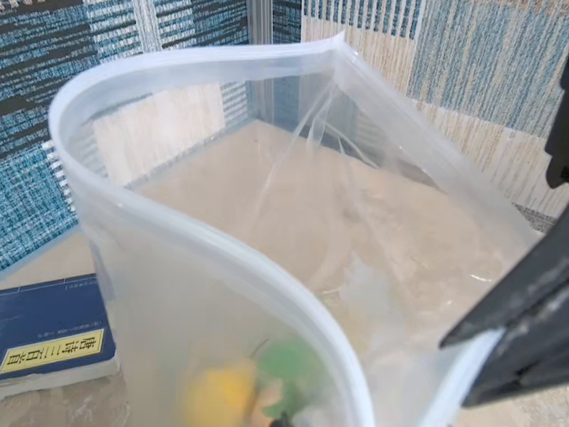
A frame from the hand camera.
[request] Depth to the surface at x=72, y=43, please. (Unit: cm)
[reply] 48.9 cm
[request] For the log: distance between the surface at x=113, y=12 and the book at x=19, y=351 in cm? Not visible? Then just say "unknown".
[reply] 40.6 cm
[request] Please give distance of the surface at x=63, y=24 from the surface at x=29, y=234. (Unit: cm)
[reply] 26.0 cm
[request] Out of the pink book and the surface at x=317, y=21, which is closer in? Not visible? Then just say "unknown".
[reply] unknown
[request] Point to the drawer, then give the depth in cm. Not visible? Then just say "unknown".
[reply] unknown
